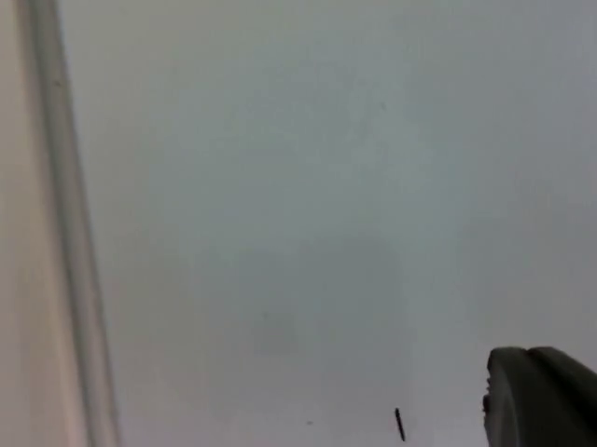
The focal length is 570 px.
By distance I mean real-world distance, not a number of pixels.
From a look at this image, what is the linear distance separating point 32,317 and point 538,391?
0.641 ft

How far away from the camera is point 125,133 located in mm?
250

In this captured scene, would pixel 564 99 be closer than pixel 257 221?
No

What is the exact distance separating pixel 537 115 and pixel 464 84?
3.9 centimetres

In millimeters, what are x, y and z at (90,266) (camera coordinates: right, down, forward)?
(-86, 13, 234)

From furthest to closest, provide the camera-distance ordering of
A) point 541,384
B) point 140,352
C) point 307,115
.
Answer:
point 307,115
point 140,352
point 541,384

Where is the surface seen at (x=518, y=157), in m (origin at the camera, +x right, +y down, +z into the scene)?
(0.102, -0.036, 0.271)

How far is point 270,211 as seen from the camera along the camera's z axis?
24.9cm

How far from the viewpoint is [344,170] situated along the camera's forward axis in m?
0.258

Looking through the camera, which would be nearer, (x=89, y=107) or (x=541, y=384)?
(x=541, y=384)

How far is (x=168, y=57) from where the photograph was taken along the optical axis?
26.2 cm

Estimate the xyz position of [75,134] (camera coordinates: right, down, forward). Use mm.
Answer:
(-97, -43, 247)

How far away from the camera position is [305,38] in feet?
0.897

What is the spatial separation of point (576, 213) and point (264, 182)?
14.5 cm

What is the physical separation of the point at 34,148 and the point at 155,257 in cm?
7.0

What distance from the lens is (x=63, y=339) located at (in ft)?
0.743

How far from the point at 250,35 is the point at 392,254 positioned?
0.122 meters

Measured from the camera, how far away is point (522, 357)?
0.111 meters

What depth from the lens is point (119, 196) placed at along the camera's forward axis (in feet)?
0.796

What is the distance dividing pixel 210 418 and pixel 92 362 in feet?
0.166

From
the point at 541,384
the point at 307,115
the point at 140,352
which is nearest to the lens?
the point at 541,384

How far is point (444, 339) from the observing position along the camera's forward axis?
0.243 meters
